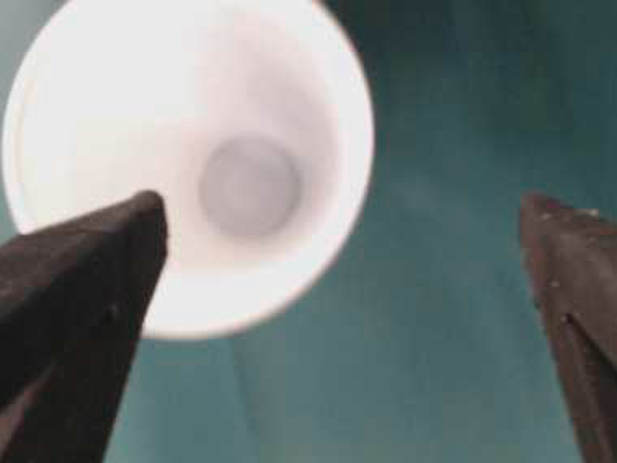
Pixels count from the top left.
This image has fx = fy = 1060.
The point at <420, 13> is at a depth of 29.7 centimetres.
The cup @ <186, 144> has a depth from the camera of 29.1 centimetres.
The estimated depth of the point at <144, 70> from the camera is 26.0 centimetres.
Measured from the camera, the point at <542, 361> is 28.2 centimetres away.
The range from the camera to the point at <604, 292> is 10.9 centimetres.
